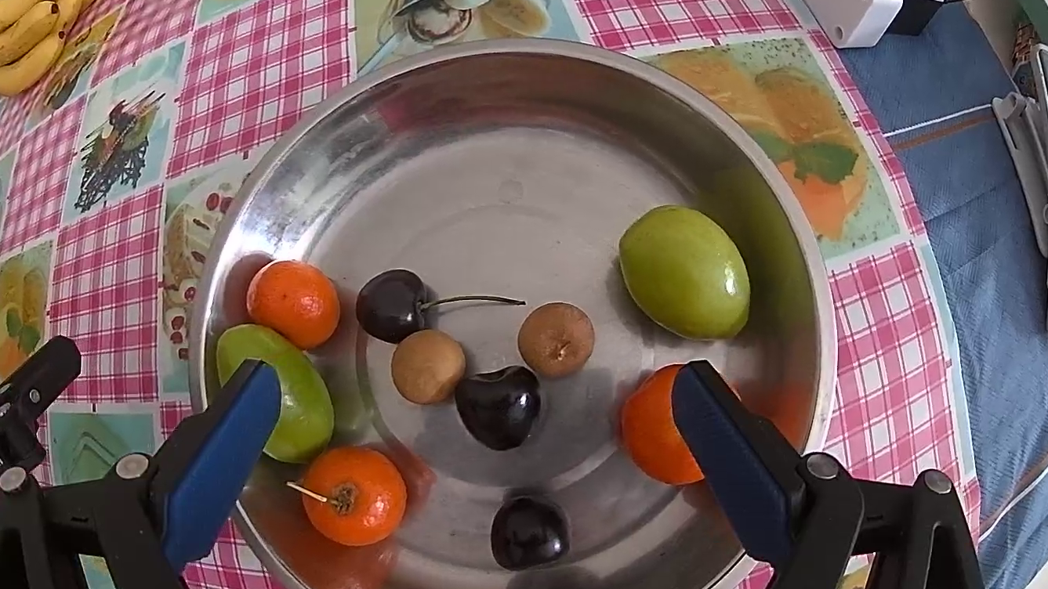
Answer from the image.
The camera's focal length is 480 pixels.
Operator: Depth to the dark cherry at (498, 406), please.
Robot: 151 mm
Operator: The dark cherry at (498, 406): how wide?
Robot: 27 mm
Operator: If I drew a straight line from the orange at (294, 300) to the dark cherry at (498, 406), how long would it be?
Robot: 82 mm
Operator: Depth of the orange at (294, 300) from the viewer?
Robot: 166 mm
